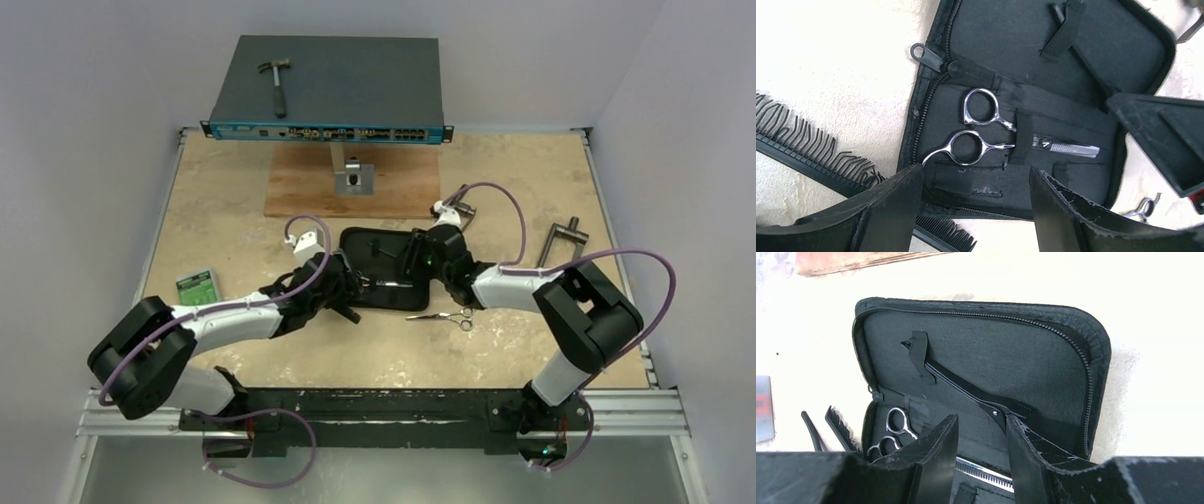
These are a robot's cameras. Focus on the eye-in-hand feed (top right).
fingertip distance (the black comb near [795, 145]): 3.8 inches.
